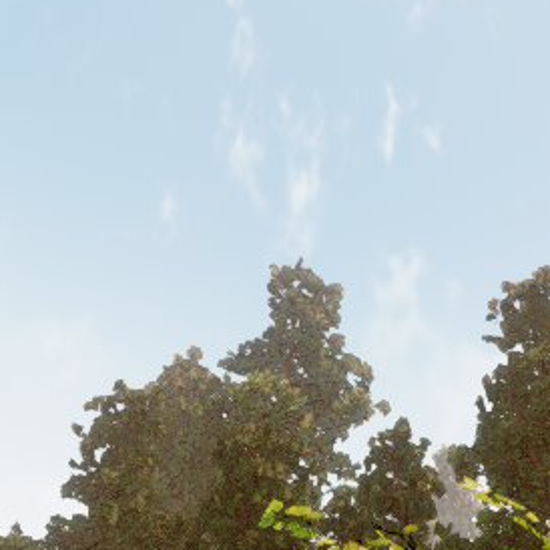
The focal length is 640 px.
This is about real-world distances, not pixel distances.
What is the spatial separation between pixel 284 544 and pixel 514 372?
67.4ft

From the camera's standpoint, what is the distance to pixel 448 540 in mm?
39805

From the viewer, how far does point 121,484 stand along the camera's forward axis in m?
52.0

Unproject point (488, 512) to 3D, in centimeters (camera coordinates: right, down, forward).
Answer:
(1287, 1441, 3722)

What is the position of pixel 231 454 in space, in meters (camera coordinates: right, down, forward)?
(-2.82, 13.02, 46.68)

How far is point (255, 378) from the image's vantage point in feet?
201

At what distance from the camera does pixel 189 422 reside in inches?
2963

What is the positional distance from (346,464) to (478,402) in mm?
23507

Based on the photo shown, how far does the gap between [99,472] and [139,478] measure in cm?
356

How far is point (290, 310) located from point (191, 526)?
35.0m

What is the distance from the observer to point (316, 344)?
73121mm

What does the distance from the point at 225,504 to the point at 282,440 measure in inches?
313

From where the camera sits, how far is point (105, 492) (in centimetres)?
5571

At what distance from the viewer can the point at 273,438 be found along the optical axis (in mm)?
47889

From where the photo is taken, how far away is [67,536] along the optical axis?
53.1 meters

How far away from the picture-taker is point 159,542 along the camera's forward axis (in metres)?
47.6

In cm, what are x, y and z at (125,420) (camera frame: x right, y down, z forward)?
(-1189, 1216, 5475)

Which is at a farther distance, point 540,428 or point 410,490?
point 410,490

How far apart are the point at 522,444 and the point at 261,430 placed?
1852 cm
